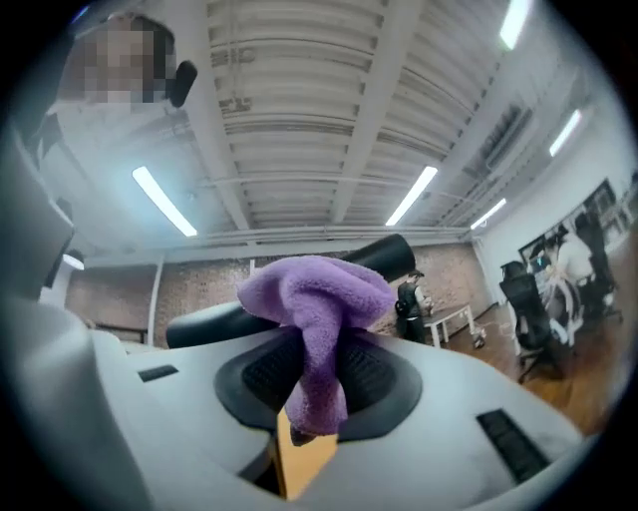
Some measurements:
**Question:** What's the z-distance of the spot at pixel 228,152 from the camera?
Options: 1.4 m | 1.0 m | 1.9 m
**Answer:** 1.4 m

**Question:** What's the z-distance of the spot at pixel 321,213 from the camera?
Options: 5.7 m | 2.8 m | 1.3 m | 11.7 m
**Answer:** 2.8 m

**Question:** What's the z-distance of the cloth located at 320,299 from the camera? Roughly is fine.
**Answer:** 0.1 m.

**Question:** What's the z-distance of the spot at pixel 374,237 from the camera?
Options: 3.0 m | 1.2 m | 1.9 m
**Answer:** 3.0 m

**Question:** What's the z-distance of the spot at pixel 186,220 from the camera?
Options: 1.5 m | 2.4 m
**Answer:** 1.5 m

